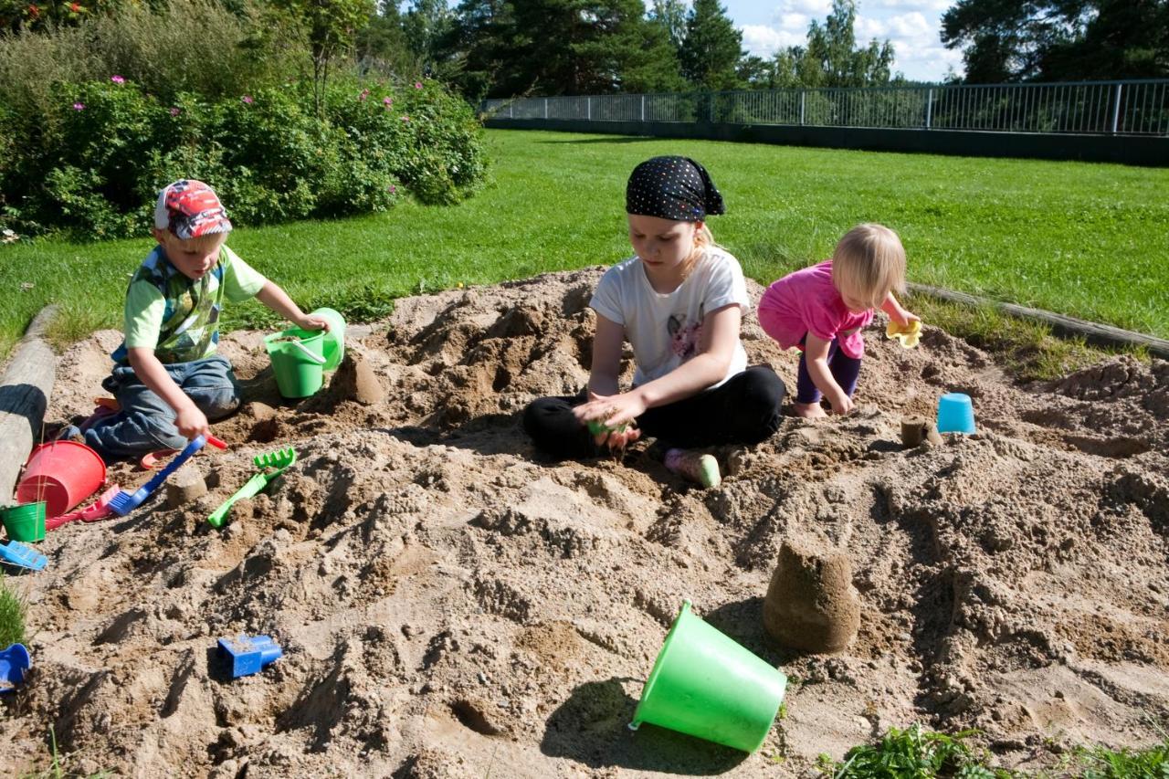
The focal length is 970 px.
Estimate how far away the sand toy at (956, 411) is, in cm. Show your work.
Edge pixels: (956, 392), (956, 433)
Physical span ≈ 14.6 cm
Apparent span = 433 - 392 = 41 px
Depth = focal length × physical span / apparent span = 970 × 14.6 / 41 = 345.4 cm
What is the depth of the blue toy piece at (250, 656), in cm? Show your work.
Edge pixels: (224, 654), (281, 648)
Physical span ≈ 12.9 cm
Apparent span = √((281 - 224)² + (654 - 648)²) = 57 px
Depth = focal length × physical span / apparent span = 970 × 12.9 / 57 = 219.5 cm
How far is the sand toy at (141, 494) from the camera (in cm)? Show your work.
Edge pixels: (109, 511), (218, 439)
Physical span ≈ 44.5 cm
Apparent span = √((218 - 109)² + (511 - 439)²) = 131 px
Depth = focal length × physical span / apparent span = 970 × 44.5 / 131 = 329.5 cm
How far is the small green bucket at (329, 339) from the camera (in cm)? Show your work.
Edge pixels: (321, 307), (335, 371)
Physical span ≈ 29.7 cm
Apparent span = √((335 - 321)² + (371 - 307)²) = 66 px
Depth = focal length × physical span / apparent span = 970 × 29.7 / 66 = 436.5 cm
